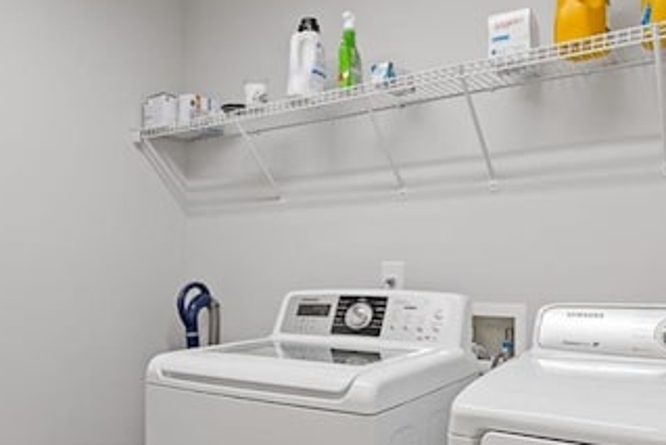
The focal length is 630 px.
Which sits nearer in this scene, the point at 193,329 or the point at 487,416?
the point at 487,416

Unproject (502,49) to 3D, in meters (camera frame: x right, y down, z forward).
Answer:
(0.47, -0.48, 1.84)

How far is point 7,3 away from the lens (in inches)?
82.7

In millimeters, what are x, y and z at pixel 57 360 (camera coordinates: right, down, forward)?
(-1012, 505, 2182)

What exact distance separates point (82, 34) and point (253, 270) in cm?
115

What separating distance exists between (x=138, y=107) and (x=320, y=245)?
0.98 metres

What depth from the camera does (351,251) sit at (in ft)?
7.68

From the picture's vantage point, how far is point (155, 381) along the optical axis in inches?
63.8

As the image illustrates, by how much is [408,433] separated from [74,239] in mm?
1485

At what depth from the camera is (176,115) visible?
8.22 ft

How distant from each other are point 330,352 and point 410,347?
0.75ft

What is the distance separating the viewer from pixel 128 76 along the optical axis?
258 centimetres

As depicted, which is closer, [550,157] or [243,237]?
[550,157]

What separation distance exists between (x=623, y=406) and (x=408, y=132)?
1362mm

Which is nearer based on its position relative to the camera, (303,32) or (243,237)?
(303,32)

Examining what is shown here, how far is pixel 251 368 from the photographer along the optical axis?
4.91 ft

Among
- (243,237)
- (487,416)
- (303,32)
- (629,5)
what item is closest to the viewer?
(487,416)

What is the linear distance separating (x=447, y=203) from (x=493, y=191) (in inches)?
6.2

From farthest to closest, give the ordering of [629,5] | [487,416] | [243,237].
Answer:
1. [243,237]
2. [629,5]
3. [487,416]

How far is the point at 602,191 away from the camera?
190 cm

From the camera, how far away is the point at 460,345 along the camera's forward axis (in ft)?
5.92

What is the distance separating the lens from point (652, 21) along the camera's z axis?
1.65 meters

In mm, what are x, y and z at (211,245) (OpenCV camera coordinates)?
(-543, 104, 2728)
